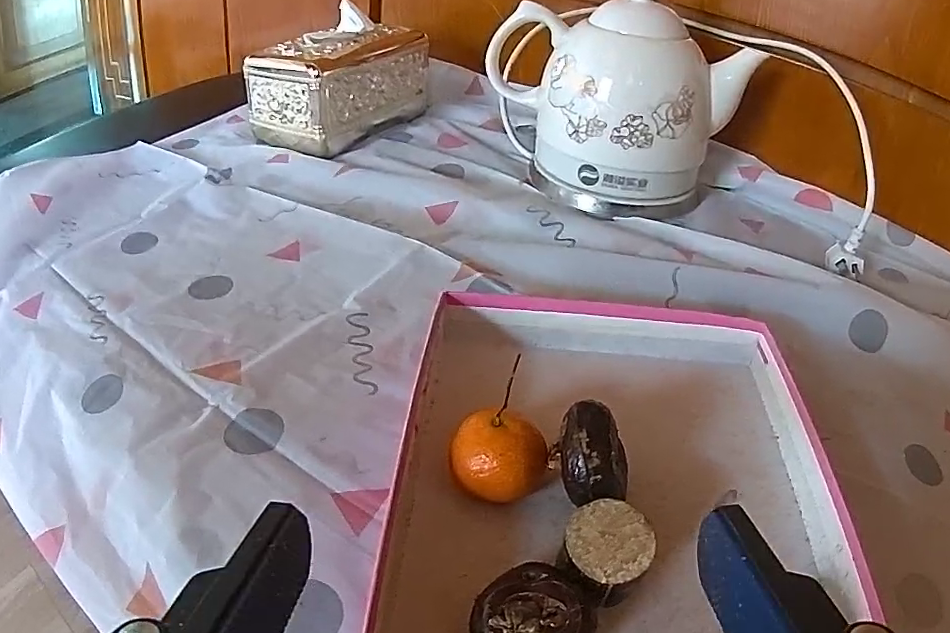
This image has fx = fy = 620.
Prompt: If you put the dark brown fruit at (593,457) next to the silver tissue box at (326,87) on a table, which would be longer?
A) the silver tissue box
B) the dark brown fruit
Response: A) the silver tissue box

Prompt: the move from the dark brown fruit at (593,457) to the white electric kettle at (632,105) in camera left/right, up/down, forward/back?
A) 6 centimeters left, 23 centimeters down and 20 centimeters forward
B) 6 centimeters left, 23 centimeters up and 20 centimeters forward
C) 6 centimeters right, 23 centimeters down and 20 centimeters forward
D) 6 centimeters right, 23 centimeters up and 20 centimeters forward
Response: D) 6 centimeters right, 23 centimeters up and 20 centimeters forward

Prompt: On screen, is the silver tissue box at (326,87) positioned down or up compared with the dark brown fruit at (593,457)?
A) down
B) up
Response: B) up

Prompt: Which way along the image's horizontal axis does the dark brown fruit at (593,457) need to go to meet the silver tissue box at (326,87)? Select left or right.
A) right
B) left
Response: B) left

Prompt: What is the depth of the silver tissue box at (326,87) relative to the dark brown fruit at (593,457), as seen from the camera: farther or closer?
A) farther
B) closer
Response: A) farther

